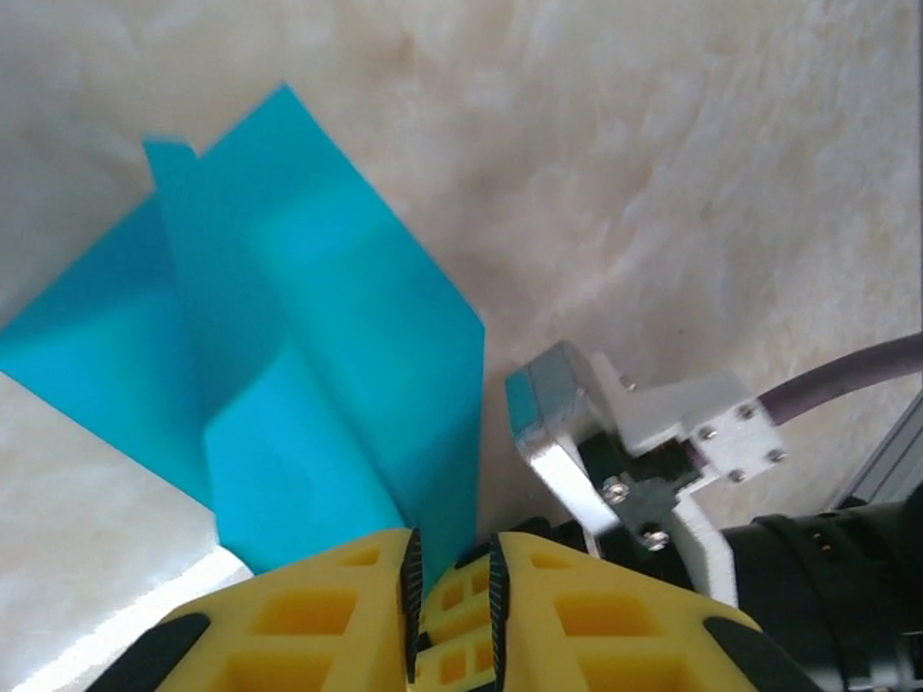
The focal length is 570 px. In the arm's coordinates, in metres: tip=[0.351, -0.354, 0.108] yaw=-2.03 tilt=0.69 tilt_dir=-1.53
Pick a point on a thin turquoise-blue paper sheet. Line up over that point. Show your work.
Thin turquoise-blue paper sheet: pixel (257, 338)
Going straight down, the gripper lands at: (281, 435)
Offset right in the picture ≈ -0.005 m
Offset up in the picture ≈ 0.029 m
Picture right, in the arm's axes = (cos(yaw), sin(yaw)) = (cos(-2.03), sin(-2.03)) = (-0.443, -0.896)
Picture up, in the arm's axes = (-sin(yaw), cos(yaw)) = (0.896, -0.443)
Move = offset right · picture right + offset up · picture up = -0.005 · (-0.443, -0.896) + 0.029 · (0.896, -0.443) = (0.028, -0.008) m
Goal = tip + move = (0.351, -0.354) + (0.028, -0.008) = (0.379, -0.362) m
Distance to move = √(0.028² + (-0.008)²) = 0.029 m
Lined up before moving (within 0.02 m)? 0.029 ≥ 0.02, so no
